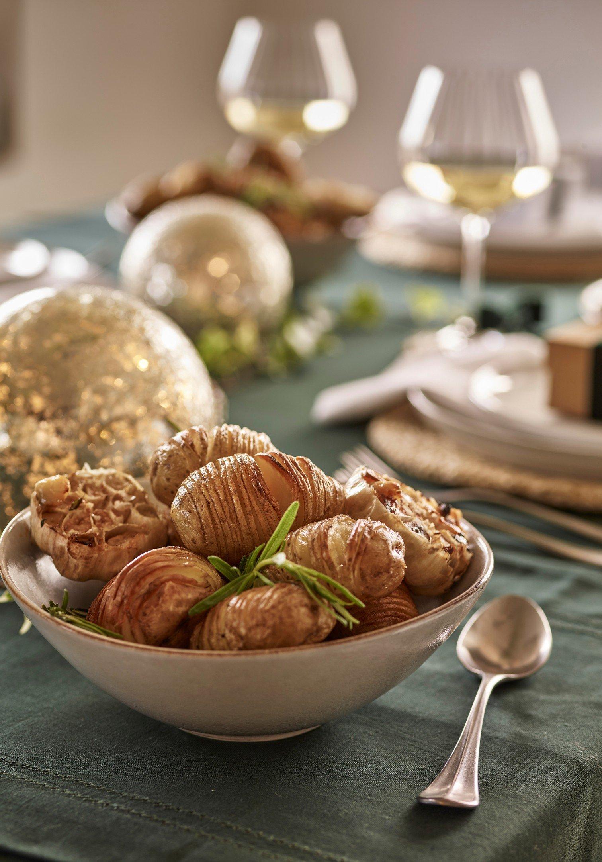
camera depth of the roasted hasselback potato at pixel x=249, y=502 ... 561 millimetres
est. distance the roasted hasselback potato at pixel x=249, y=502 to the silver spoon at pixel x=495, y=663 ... 148 millimetres
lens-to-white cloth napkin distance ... 900 millimetres
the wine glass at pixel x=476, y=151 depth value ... 999 millimetres
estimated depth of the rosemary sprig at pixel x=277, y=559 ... 531 millimetres
